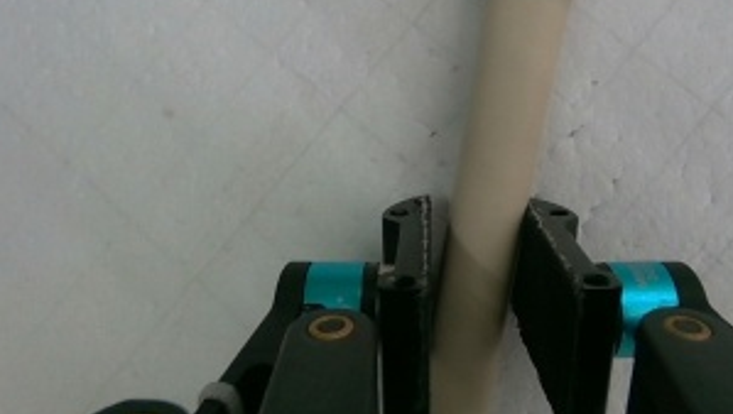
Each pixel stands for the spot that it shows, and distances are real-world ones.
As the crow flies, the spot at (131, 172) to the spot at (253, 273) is 35 millimeters.
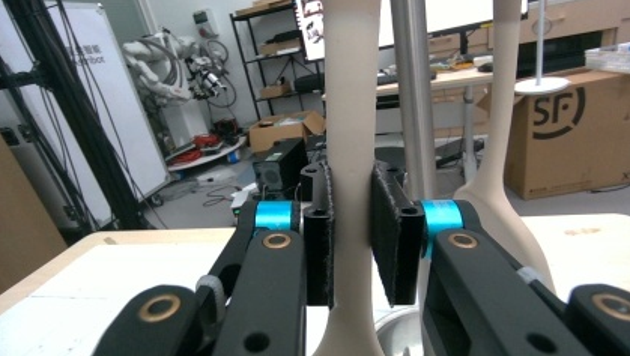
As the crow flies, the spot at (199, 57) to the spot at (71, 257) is 2924 millimeters.
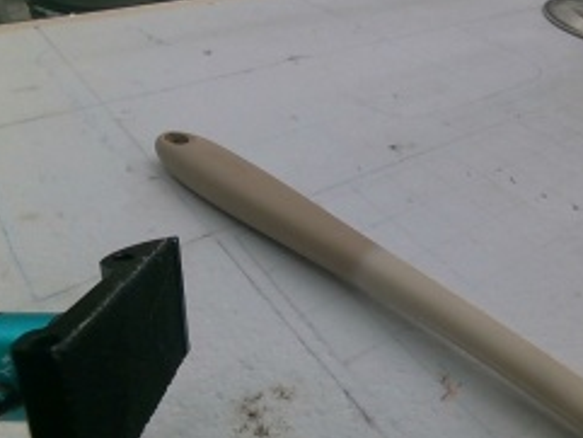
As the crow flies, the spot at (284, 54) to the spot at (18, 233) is 206 millimeters.
